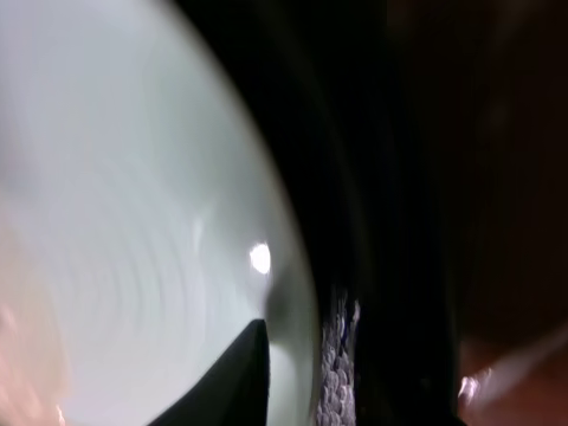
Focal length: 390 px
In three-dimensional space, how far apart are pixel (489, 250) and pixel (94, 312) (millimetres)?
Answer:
~111 millimetres.
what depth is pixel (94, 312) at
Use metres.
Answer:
~0.119 metres.
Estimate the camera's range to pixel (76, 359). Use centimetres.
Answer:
~12.6 centimetres.
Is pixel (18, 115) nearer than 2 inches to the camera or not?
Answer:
No.
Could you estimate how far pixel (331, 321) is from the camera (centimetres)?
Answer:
~9.3 centimetres.
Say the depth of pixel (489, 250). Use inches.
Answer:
~3.1 inches.
